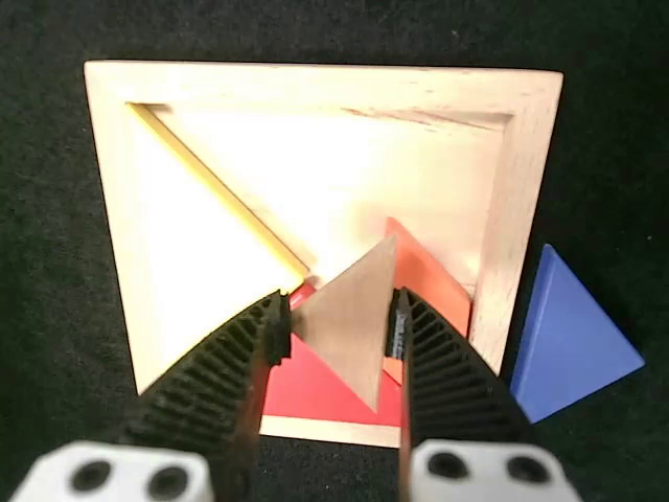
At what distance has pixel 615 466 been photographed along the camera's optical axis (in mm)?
166

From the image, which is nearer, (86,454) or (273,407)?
(86,454)

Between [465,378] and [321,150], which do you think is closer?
[465,378]

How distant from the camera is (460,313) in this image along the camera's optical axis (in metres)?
0.140

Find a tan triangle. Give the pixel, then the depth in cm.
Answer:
(354, 338), 11.7 cm

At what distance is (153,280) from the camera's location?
14.9cm

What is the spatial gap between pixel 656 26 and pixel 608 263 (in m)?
0.063

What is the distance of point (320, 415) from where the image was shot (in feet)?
0.524

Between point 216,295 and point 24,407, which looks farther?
point 24,407

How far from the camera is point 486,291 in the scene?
13.7cm

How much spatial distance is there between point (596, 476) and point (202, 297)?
5.93 inches

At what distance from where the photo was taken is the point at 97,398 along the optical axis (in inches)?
6.98

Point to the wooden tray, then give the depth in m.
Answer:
[314, 82], 0.121 m

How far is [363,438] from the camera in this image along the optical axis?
6.38 inches

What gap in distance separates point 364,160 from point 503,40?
0.148ft

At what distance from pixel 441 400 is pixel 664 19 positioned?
0.105m

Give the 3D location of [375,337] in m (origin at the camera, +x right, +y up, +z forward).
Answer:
(0.011, -0.023, 0.116)

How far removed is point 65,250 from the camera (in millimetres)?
156

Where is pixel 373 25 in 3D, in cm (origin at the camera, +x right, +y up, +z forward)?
(1.1, 5.5, 12.1)
